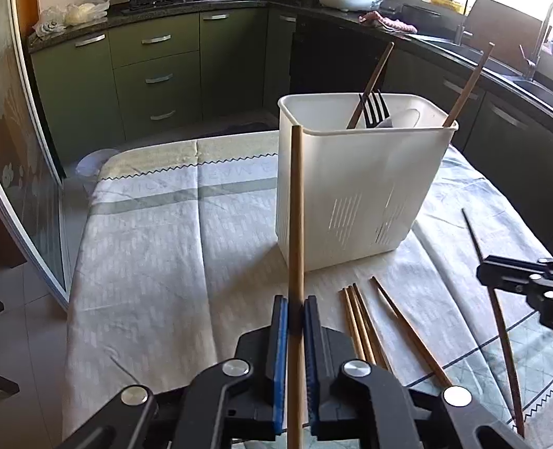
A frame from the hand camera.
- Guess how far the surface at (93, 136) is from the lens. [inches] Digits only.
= 58.3
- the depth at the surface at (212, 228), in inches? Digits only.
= 13.7
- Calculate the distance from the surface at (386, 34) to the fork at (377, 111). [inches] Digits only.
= 37.9
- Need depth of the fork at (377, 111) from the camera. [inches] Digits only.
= 9.9
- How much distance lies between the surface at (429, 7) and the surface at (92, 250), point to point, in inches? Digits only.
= 68.8
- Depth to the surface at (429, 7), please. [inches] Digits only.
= 48.1
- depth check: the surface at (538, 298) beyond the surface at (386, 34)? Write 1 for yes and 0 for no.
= 0
